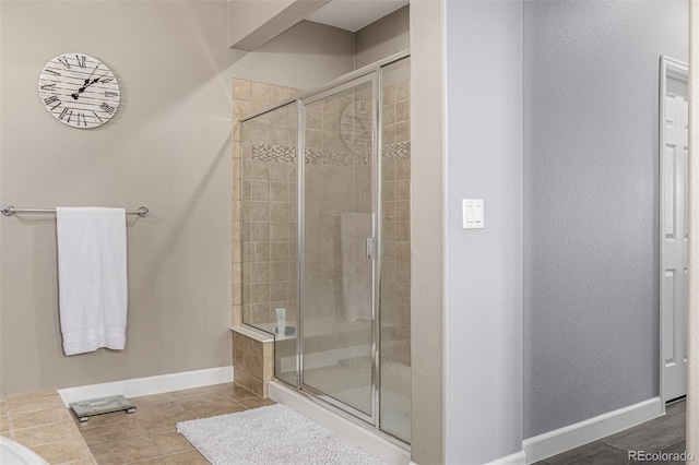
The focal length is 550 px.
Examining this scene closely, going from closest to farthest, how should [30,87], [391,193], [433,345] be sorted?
[433,345] → [391,193] → [30,87]

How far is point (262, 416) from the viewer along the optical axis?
3.01 meters

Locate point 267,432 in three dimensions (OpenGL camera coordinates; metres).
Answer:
(-0.42, -1.02, -2.77)

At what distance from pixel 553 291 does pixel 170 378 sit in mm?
2422

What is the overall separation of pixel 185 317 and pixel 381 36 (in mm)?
2512

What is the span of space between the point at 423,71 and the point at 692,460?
1544mm

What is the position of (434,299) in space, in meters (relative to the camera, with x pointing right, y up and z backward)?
(0.32, -0.26, -2.09)

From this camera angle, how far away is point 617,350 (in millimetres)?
2600

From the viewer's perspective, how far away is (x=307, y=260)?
10.3ft

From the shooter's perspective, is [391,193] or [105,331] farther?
[105,331]

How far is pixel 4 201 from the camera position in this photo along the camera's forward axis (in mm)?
3016

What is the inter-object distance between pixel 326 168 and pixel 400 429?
4.51ft

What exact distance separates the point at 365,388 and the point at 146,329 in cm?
160

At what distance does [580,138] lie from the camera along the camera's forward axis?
8.19 feet

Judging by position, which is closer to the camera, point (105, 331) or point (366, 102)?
point (366, 102)

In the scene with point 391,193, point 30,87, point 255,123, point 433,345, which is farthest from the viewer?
point 255,123

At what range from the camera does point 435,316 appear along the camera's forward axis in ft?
6.83

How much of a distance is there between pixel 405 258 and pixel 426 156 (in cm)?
50

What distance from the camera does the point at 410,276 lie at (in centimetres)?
237

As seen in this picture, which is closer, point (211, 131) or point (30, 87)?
point (30, 87)

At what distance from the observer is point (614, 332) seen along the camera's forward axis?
259 centimetres

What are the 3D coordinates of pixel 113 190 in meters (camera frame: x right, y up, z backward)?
(-1.44, 0.26, -3.33)

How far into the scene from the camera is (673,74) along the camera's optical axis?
2752 mm
